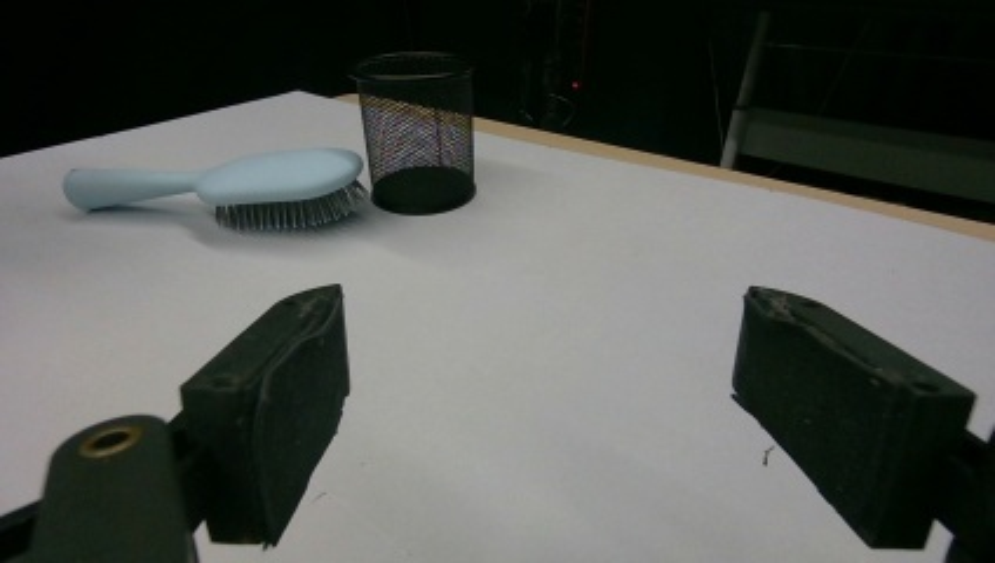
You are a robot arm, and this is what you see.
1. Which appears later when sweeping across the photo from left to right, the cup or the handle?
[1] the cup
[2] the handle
[1]
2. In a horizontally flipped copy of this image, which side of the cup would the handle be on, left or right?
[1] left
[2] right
[2]
